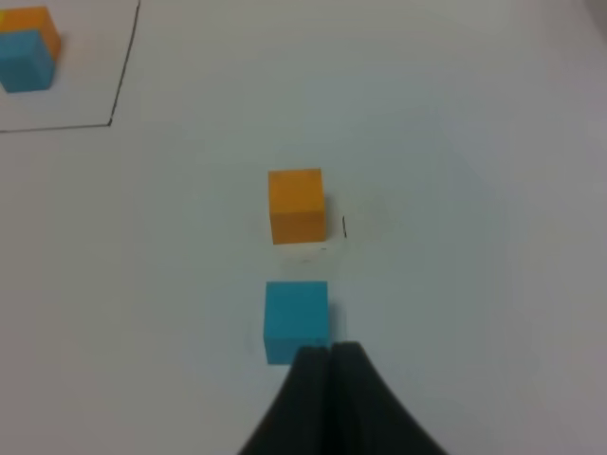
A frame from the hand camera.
From the fingertips, how far forward (along the gripper axis) is the blue block located at (296, 322)?

8.2 in

hand lined up w/ the blue block located at (296, 322) to within 2 in? Write 1 for yes and 0 for no.

0

What distance separates the orange block located at (298, 222) from the camera?

16.2 in

Quick one: lateral offset from the jaws to the orange block located at (298, 222)?

0.2 in to the left

